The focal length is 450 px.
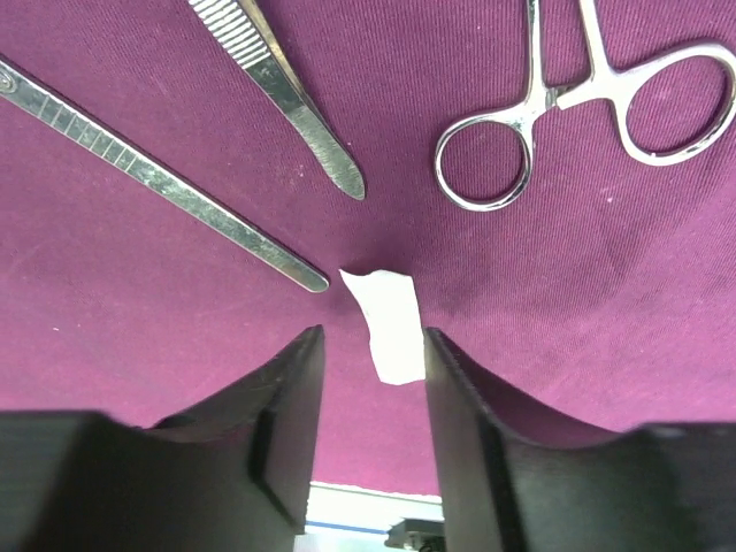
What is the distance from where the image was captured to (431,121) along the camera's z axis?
0.103 m

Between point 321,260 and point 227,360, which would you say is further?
point 227,360

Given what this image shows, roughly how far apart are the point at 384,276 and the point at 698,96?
91mm

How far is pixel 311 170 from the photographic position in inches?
4.52

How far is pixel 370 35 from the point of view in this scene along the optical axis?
89mm

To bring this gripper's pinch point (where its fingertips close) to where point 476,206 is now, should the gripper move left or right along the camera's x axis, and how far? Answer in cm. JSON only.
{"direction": "right", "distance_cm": 2.8}

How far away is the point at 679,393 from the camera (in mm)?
193

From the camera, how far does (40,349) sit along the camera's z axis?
0.185m

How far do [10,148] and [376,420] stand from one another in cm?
17.7

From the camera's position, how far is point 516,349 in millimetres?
172

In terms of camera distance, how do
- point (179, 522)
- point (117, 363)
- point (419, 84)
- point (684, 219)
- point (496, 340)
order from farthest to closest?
1. point (117, 363)
2. point (496, 340)
3. point (684, 219)
4. point (419, 84)
5. point (179, 522)

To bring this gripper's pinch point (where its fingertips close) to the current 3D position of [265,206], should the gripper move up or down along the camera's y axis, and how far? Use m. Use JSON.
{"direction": "up", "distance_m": 0.039}

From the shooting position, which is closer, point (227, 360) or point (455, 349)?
point (455, 349)

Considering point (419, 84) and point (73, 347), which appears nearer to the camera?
point (419, 84)

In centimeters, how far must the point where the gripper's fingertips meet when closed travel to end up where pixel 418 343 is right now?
2.8

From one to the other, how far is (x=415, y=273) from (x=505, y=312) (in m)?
0.037

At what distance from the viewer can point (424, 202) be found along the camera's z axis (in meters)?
0.121

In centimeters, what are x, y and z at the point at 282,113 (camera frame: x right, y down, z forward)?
(-2.1, -3.8, 10.1)

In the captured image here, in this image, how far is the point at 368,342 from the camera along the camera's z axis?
17.3 centimetres

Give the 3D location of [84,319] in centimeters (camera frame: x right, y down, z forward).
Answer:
(-11.0, 1.3, 16.8)

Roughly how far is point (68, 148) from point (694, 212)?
0.161 m

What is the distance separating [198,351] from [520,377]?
0.436 feet

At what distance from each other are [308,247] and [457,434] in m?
0.068

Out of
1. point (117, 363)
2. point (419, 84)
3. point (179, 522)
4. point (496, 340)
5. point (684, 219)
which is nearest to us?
point (179, 522)

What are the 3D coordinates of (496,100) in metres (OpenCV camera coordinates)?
(0.026, -0.040, 0.099)

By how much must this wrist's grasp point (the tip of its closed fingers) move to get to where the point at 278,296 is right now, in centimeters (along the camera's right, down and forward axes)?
(-3.2, -1.3, 0.5)

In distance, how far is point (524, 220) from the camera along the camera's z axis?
0.406 feet
